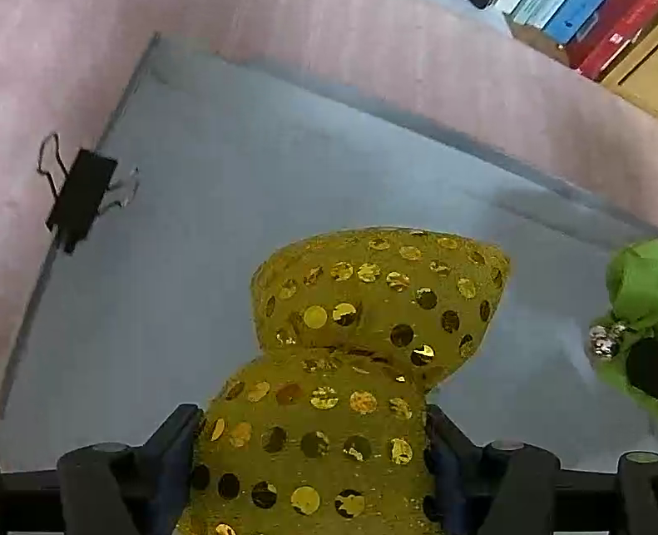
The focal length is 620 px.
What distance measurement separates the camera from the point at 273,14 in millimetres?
329

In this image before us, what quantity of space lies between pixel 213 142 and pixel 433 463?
0.19 metres

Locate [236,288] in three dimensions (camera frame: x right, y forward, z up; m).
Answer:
(-0.036, 0.241, -0.008)

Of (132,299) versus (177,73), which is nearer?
(132,299)

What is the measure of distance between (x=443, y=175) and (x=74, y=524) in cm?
25.6

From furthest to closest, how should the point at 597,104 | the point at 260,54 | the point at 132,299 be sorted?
the point at 597,104
the point at 260,54
the point at 132,299

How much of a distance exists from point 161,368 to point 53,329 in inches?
1.65

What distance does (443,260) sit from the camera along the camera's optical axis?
0.16 meters

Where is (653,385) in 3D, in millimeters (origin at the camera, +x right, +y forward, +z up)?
(108, 185, -39)

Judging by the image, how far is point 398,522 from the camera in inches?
4.47

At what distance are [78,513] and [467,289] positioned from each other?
11.3 centimetres

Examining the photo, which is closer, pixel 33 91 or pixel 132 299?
pixel 132 299

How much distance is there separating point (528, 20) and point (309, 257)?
1.189ft

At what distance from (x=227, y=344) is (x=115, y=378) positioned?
45mm

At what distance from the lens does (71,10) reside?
0.28 m

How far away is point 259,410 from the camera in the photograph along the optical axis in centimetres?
12.6

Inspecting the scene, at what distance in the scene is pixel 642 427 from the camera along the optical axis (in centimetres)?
29.4

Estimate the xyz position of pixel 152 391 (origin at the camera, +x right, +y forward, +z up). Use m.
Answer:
(-0.062, 0.212, -0.044)

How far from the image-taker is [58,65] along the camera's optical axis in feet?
0.85

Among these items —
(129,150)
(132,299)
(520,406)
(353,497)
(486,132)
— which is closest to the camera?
(353,497)

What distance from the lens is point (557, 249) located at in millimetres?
318

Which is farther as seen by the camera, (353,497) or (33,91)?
(33,91)

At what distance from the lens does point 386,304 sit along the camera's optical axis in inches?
5.96
